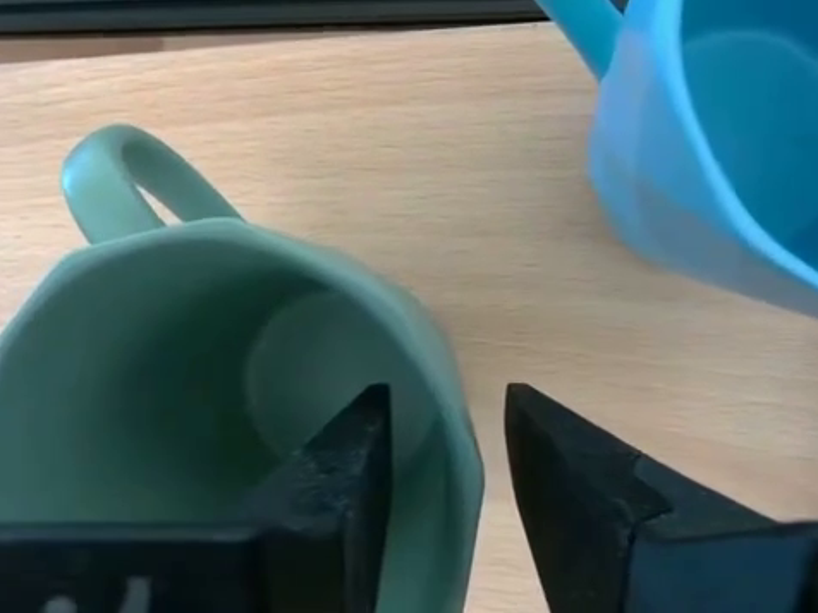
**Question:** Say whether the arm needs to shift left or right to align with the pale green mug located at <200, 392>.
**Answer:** Left, no doubt.

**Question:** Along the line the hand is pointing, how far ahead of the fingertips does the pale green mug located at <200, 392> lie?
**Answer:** It's 1.5 inches.

